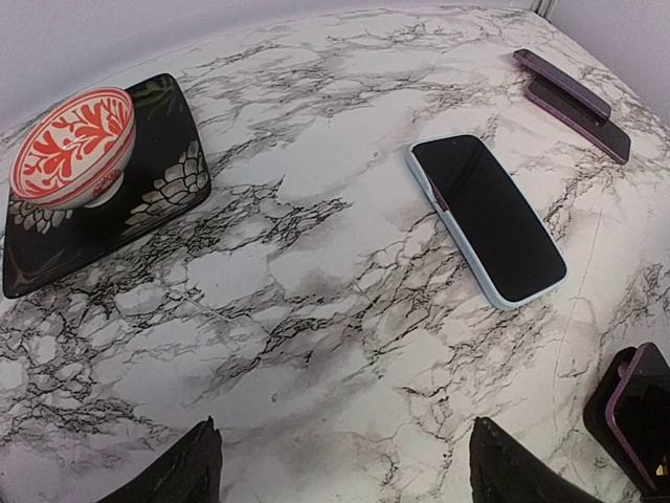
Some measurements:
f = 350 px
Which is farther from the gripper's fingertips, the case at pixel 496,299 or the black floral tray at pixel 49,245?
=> The black floral tray.
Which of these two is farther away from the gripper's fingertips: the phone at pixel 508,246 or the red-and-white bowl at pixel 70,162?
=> The red-and-white bowl.
